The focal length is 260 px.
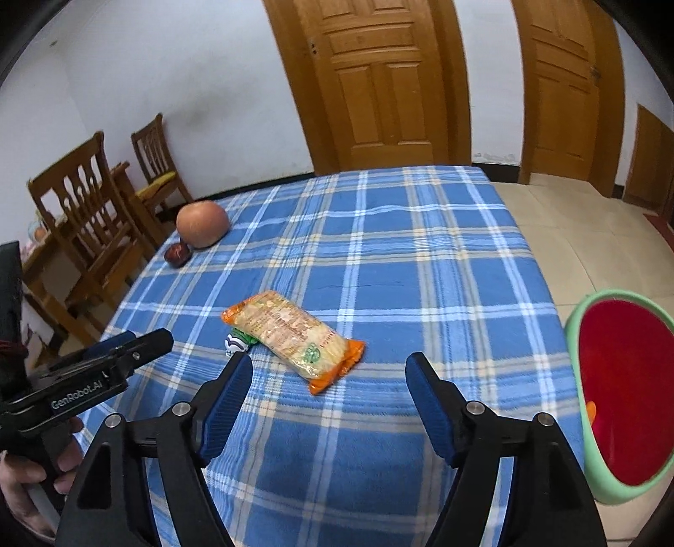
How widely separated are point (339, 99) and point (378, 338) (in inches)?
65.56

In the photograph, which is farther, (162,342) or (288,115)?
(288,115)

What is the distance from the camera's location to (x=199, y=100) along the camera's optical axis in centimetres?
117.6

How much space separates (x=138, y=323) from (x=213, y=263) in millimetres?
132

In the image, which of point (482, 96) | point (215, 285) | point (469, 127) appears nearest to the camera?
point (215, 285)

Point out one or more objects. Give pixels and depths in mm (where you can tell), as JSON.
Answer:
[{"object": "packet", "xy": [295, 335], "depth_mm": 175}, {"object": "desk", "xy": [400, 261], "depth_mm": 233}, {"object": "bin", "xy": [579, 337]}]

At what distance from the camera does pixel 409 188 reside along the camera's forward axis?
318 millimetres

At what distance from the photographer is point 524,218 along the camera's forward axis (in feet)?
3.38

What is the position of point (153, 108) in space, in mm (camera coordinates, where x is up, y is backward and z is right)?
(1270, -1174, -1260)

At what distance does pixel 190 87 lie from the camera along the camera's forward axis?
1.09 metres

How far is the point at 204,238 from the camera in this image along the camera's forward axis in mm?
320

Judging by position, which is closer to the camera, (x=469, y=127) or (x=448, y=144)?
(x=469, y=127)

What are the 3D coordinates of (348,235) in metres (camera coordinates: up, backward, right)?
(0.057, -0.278, 0.018)

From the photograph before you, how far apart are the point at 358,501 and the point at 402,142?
1.78m

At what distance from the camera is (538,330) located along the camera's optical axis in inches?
5.92

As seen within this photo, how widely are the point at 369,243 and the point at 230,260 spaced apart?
169 millimetres

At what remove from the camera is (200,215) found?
12.09 inches

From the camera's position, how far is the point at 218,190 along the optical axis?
67.76 inches
